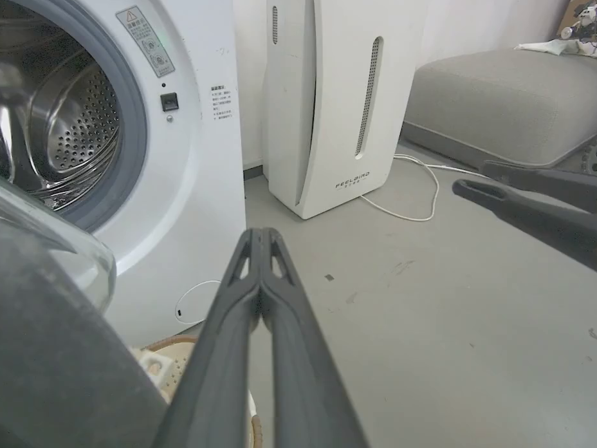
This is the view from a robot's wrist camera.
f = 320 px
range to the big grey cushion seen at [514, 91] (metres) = 1.014
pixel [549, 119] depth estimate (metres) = 0.960
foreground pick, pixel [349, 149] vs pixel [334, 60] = pixel [334, 60]
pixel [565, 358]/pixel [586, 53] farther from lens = pixel [586, 53]
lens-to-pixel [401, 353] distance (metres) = 0.665
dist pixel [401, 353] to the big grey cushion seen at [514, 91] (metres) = 0.900
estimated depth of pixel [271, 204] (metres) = 1.071
